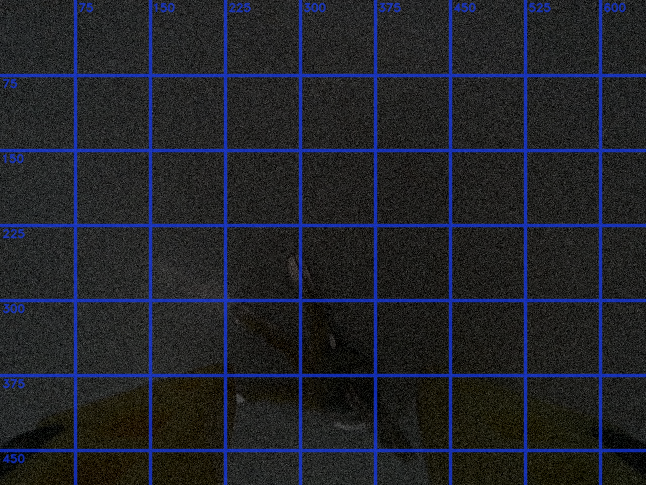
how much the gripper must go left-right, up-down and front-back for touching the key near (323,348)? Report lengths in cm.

The key near (323,348) is 0.1 cm to the left, 0.5 cm up and 0.7 cm forward.

